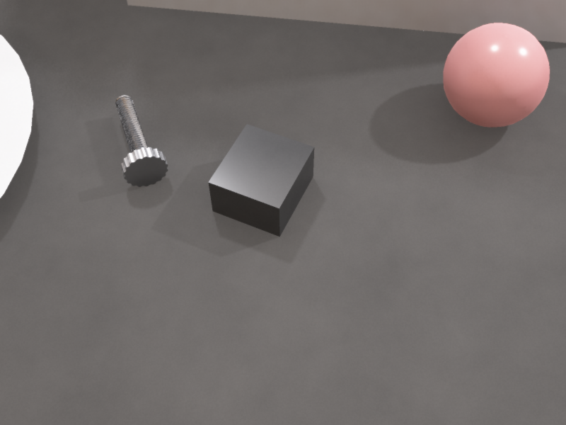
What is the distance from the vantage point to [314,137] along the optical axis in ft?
1.362

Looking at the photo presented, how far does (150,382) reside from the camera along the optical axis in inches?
12.98

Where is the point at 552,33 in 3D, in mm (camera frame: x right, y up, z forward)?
(169, 112, 455)

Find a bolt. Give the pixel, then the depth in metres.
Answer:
[141, 157], 0.377 metres

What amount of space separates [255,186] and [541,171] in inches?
6.32

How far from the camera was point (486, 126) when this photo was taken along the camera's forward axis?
40.4cm

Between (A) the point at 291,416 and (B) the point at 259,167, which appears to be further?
(B) the point at 259,167

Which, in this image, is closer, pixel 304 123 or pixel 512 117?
pixel 512 117

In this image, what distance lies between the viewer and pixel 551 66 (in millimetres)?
447

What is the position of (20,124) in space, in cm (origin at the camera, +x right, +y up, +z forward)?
(-14.6, 4.9, 40.1)

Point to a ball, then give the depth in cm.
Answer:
[496,75], 37.6 cm

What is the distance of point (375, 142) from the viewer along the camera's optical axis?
0.412 m

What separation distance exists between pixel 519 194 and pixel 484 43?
0.270 feet

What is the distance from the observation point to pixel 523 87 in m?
0.377

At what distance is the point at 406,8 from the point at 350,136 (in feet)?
0.333

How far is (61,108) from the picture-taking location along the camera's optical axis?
43.0 cm

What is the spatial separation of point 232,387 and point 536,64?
226 millimetres

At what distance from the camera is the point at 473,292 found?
355 millimetres

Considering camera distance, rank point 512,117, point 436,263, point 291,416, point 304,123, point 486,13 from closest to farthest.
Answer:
point 291,416 < point 436,263 < point 512,117 < point 304,123 < point 486,13
